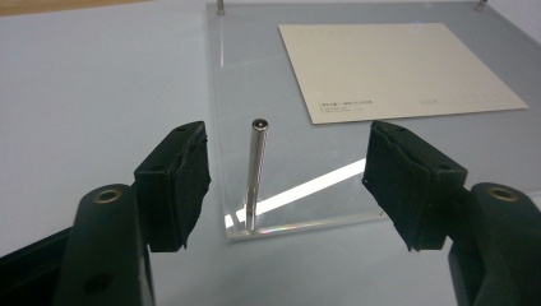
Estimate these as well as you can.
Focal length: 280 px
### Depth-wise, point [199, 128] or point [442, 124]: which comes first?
Point [199, 128]

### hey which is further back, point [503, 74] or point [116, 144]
Point [503, 74]

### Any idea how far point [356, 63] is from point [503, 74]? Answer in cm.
14.4 cm

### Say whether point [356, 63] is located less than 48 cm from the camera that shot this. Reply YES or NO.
YES

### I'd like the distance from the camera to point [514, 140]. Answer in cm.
20.5 cm

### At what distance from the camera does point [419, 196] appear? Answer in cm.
7.5 cm

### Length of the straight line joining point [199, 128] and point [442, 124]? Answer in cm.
19.5 cm

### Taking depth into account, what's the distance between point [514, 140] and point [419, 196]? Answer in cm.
19.4 cm

